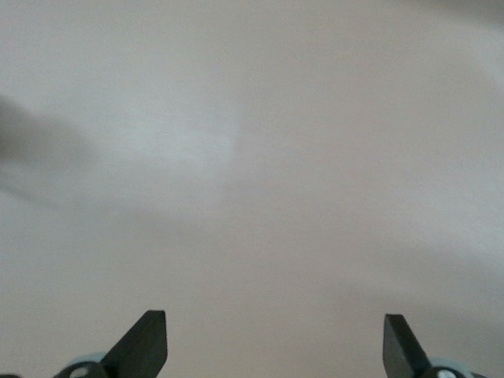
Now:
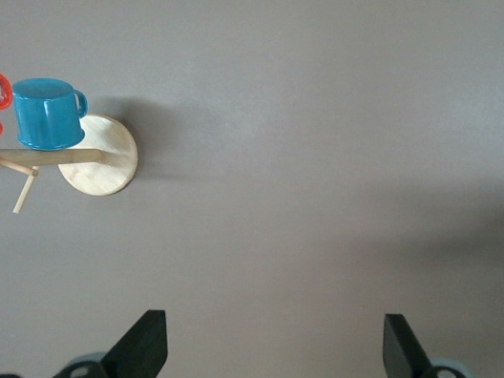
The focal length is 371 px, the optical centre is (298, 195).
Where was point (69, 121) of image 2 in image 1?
out of view
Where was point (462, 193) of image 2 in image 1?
[328, 302]
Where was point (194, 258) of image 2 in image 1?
[9, 289]
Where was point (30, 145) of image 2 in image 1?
out of view
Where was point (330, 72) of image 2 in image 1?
[213, 124]
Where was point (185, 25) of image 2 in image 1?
[75, 34]
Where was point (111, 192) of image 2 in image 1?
out of view
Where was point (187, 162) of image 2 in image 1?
[34, 180]
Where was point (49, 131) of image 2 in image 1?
out of view
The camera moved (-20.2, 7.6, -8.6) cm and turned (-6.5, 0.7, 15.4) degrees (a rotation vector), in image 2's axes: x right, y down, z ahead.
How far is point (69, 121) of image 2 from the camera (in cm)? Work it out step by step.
Match in image 1: out of view, so can't triangulate
Depth by eye ≈ 46.6 cm
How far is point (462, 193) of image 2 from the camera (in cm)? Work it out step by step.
Match in image 1: (328, 302)
Lens distortion: small
Without the rotation = (328, 302) rotated by (6.5, -0.7, -15.4) degrees = (344, 247)
Parallax in x = 344 - 462 = -118 px
Pixels from centre = 344 - 298 = 46 px
Depth = (focal length × move right - pixels from centre × move ahead) / parallax = (371 × (-20.2) - 46 × (-8.6)) / (-118) = (-7494.2 - (-395.6)) / (-118) = -7098.6 / (-118) = 60.2 cm
